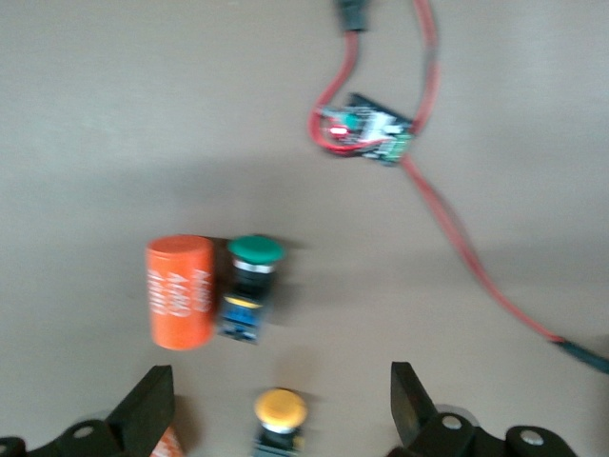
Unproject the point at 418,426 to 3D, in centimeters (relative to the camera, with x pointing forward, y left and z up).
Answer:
(11.4, -3.4, -6.0)

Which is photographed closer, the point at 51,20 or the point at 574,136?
the point at 574,136

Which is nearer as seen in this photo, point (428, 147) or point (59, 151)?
point (428, 147)

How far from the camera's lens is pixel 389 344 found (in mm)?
307

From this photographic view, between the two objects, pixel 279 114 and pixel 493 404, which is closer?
pixel 279 114

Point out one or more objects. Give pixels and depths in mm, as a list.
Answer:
- orange cylinder [179, 290]: 274 mm

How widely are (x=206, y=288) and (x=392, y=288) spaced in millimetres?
147

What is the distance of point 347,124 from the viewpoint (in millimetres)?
255

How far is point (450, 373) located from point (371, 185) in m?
0.172

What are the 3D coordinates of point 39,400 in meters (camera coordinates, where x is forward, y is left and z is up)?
(0.376, 0.276, -0.172)

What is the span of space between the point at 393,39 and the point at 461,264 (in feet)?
0.551

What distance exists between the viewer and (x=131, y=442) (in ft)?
0.375

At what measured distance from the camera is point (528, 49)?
0.236 metres

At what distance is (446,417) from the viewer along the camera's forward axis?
0.107 m

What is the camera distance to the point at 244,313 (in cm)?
28.2

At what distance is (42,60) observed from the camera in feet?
0.919

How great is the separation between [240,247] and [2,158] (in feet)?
0.725

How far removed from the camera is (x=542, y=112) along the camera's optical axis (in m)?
0.245
